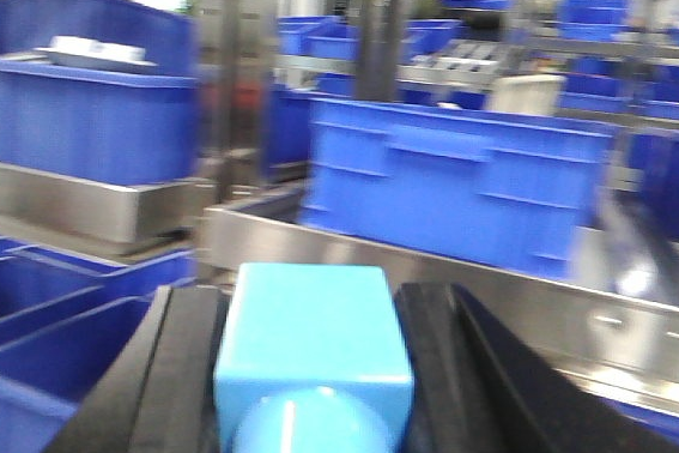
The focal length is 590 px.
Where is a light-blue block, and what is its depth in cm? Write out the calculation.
Position in the image: (314, 372)
Opposite edges: (216, 368), (410, 369)
Size in the image = sqrt((410 - 216)**2 + (369 - 368)**2) = 194 px
Physical size ~ 3.0 cm
Distance from the camera = focal length * physical size / size in the image = 590 * 3.0 / 194 = 9.1 cm
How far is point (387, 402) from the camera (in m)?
0.090
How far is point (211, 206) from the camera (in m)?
0.800
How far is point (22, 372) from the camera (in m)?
0.909
